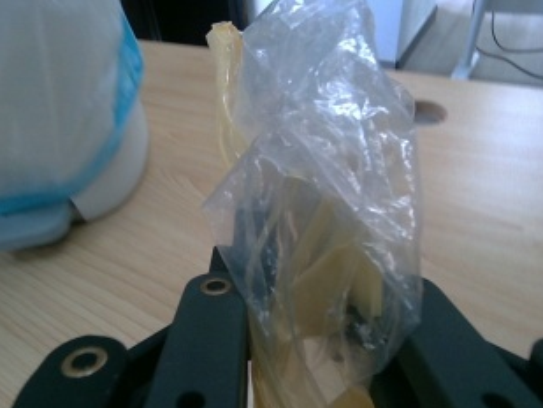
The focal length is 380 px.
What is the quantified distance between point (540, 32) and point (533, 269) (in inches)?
87.44

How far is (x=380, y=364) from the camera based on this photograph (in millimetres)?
67

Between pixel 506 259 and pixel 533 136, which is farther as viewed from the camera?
pixel 533 136

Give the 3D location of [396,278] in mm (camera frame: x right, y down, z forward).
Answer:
(22, 13, 67)

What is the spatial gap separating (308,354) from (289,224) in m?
0.025

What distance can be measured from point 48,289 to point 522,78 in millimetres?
1934

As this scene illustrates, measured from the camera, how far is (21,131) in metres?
0.232

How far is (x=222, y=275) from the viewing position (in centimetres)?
8.0

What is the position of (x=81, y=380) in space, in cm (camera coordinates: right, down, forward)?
(-2.8, 2.6, 5.5)

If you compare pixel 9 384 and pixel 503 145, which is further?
pixel 503 145

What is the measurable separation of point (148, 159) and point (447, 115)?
0.299 m

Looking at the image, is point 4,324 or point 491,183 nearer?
point 4,324

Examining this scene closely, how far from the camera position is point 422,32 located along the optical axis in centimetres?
199.1

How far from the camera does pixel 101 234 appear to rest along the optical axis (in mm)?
304

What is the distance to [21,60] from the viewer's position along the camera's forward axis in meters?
0.205

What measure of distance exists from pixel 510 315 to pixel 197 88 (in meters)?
0.405

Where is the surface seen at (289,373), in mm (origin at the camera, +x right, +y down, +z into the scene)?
(3, 32, 73)

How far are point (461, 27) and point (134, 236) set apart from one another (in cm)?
230.2

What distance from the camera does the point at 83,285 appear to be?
267 millimetres

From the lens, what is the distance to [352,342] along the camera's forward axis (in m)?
0.069

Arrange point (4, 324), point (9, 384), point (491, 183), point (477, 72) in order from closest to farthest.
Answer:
point (9, 384)
point (4, 324)
point (491, 183)
point (477, 72)

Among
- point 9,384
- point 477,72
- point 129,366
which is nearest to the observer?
point 129,366

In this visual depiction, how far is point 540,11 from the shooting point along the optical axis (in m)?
1.466
